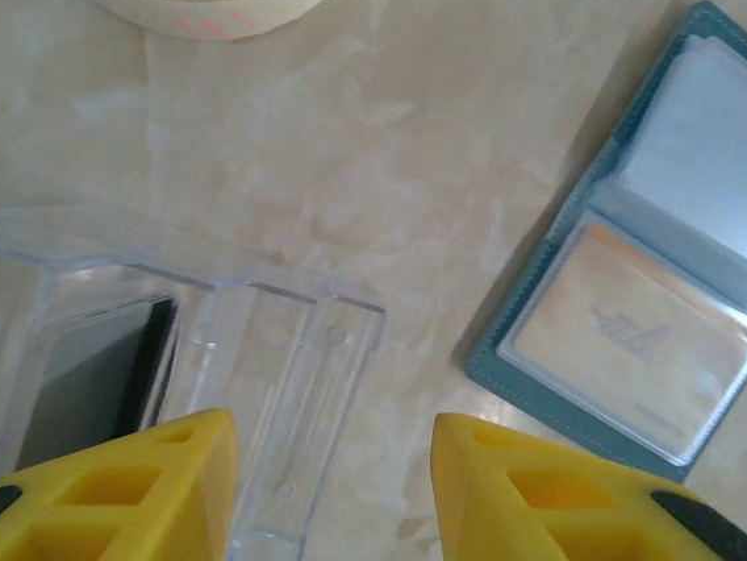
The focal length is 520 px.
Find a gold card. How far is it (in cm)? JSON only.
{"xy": [620, 336], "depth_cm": 18.8}
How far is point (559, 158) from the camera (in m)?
0.189
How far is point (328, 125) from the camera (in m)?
0.179
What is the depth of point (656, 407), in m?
0.193
